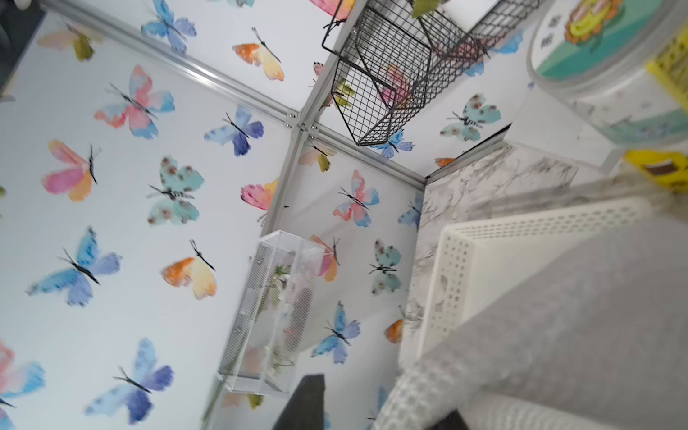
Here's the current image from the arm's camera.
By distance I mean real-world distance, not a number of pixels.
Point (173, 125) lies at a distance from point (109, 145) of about 12.8 centimeters.
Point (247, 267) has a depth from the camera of 72.2 centimeters.
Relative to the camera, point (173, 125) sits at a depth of 72.1 centimeters.
